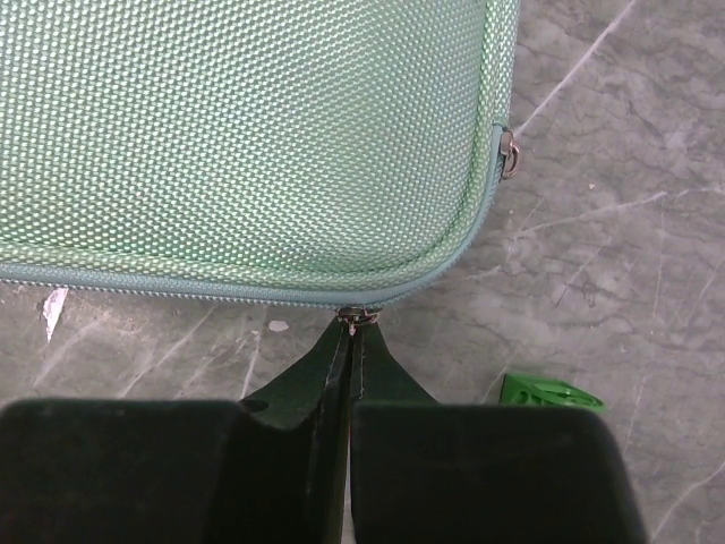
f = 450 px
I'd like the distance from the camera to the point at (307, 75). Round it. 0.10 metres
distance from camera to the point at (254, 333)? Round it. 0.19 metres
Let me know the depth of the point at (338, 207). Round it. 0.11 metres
